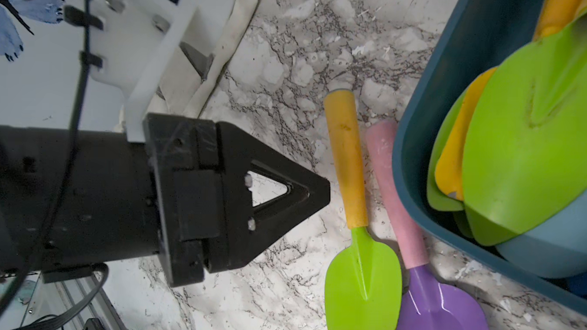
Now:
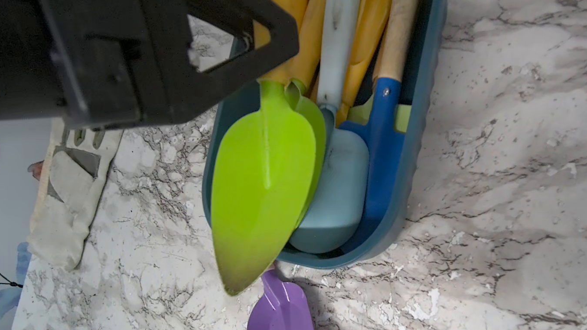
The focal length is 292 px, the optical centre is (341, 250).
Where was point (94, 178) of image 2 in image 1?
[202, 81]
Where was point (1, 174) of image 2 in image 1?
hidden
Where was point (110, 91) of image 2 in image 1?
moved
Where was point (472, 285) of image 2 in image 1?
out of view
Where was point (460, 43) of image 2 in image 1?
out of view
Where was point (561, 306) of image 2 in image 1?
out of view
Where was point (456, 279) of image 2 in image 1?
out of view
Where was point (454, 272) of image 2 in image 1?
out of view
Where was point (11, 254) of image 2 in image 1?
hidden
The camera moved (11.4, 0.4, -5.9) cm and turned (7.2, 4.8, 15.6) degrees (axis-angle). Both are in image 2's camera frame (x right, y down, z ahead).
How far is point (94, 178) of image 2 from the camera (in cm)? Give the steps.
Match in image 1: (202, 81)
Lens distortion: small, but non-square pixels can throw off triangulation
Depth ≈ 41.2 cm
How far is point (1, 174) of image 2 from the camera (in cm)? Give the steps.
Match in image 1: hidden, so can't triangulate
Depth ≈ 48.6 cm
